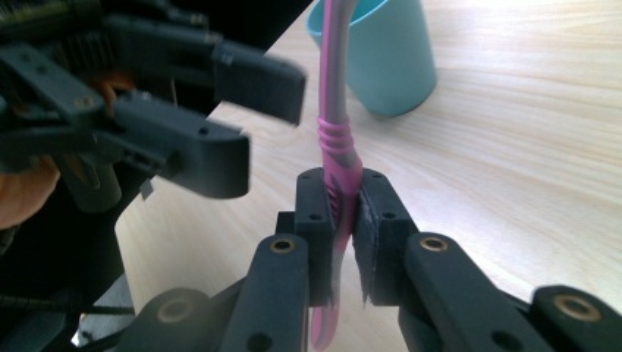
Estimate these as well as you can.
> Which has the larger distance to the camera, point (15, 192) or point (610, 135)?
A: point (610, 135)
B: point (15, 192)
A
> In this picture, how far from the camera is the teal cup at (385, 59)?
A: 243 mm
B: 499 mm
A
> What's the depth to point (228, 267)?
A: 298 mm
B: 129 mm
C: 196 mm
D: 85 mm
A
